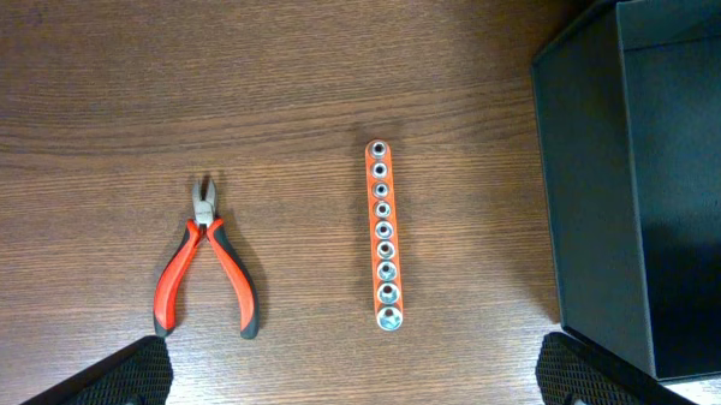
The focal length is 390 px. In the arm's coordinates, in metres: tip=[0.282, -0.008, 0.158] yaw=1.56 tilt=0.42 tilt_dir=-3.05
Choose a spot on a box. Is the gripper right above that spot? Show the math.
Box: pixel (637, 71)
Going straight down, the gripper lands at: (366, 258)
Error right in the picture ~ 0.175 m
Error up in the picture ~ 0.124 m
Picture right, in the arm's axes = (cos(yaw), sin(yaw)) = (cos(1.56), sin(1.56)) = (0.011, 1.000)
Picture up, in the arm's axes = (-sin(yaw), cos(yaw)) = (-1.000, 0.011)
Move = error right * picture right + error up * picture up = 0.175 * (0.011, 1.000) + 0.124 * (-1.000, 0.011) = (-0.122, 0.176) m
Goal = tip + move = (0.282, -0.008) + (-0.122, 0.176) = (0.160, 0.168) m
Distance to move = sqrt((-0.122)**2 + 0.176**2) = 0.214 m
Lined up (within 0.02 m)? 0.214 >= 0.02, so no
